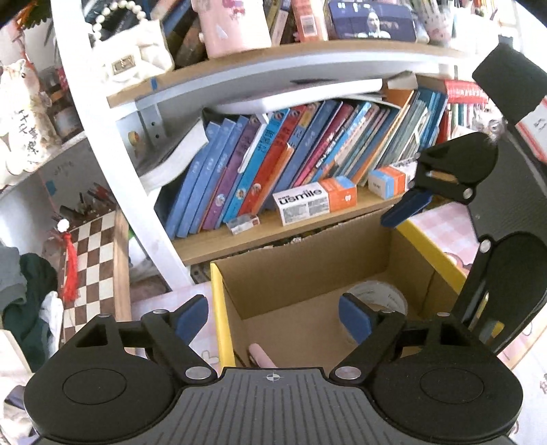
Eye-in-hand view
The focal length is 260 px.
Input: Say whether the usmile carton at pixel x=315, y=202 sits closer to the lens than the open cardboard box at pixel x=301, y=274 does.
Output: no
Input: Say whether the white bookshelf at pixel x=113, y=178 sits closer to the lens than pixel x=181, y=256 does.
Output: yes
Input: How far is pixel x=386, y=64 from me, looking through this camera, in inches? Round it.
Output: approx. 20 inches
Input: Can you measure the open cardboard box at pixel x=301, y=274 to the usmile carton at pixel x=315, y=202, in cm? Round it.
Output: approx. 16 centimetres
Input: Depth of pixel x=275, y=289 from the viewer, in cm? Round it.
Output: approx. 33 centimetres
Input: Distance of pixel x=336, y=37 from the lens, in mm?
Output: approx. 287 millimetres
